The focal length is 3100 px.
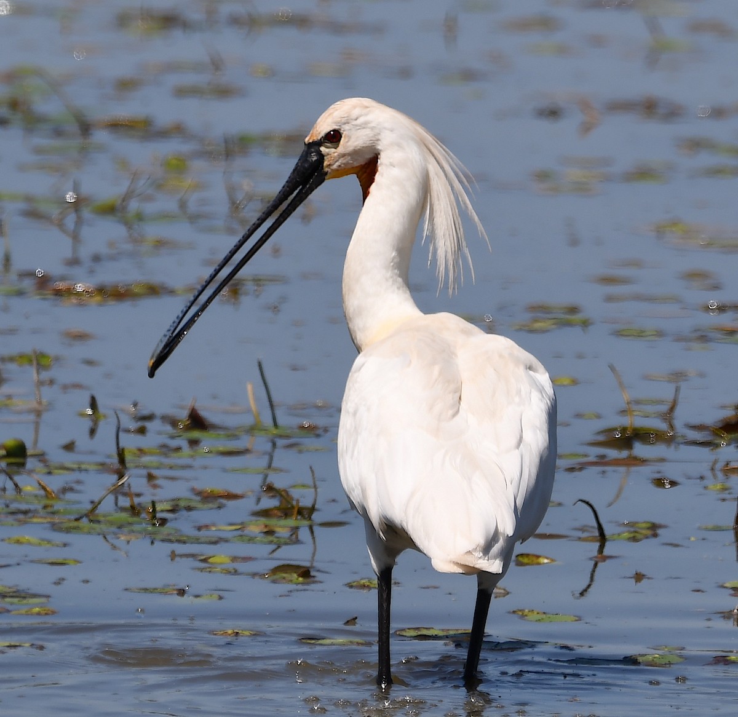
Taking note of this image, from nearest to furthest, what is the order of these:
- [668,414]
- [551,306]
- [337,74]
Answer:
1. [668,414]
2. [551,306]
3. [337,74]

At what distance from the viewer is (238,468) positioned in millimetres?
13633

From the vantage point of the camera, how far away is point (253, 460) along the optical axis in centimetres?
1397

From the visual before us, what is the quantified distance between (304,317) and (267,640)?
24.5ft

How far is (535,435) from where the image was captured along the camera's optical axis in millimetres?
9773

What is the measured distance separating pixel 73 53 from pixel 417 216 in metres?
22.8

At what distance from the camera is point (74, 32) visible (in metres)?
37.1

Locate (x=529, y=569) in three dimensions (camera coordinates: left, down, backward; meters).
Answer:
(-0.63, 0.83, -12.17)

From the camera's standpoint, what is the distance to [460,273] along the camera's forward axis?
11.5m

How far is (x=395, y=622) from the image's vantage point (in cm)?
1136

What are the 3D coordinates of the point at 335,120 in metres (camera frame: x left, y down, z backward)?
(0.13, -0.92, -11.98)

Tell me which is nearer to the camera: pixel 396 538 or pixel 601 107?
pixel 396 538

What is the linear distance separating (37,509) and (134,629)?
1.77 m

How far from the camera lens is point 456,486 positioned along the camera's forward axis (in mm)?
9039

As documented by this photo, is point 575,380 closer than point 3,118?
Yes

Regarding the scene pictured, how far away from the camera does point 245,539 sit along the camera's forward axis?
12.1 m

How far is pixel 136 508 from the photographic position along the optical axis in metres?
12.5

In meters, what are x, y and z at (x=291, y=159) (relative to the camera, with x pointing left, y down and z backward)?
(0.64, -1.63, -25.42)

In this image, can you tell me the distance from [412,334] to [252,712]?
59.8 inches

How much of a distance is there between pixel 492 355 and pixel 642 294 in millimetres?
8999

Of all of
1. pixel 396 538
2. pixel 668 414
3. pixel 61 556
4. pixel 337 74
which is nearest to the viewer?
pixel 396 538

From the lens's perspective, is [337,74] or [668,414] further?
[337,74]

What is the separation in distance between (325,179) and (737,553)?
2214 millimetres
